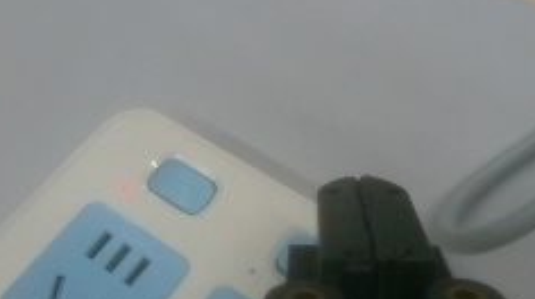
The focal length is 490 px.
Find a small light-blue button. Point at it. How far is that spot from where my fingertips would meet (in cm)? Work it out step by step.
Where the fingertips would meet: at (353, 214), depth: about 11.2 cm
Small light-blue button: at (180, 184), depth: about 13.5 cm
Ahead = object depth - fingertip depth = 13.5 - 11.2 = 2.3 cm
Right of the fingertips: about -4.5 cm
Down from the fingertips: about -0.7 cm
Total distance = sqrt(ahead^2 + right^2 + down^2) = sqrt(2.3^2 + (-4.5)^2 + (-0.7)^2) = 5.1 cm
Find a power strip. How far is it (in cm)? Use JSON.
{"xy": [123, 275], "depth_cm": 12.2}
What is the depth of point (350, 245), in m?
0.084
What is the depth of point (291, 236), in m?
0.129
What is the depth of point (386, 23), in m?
0.205
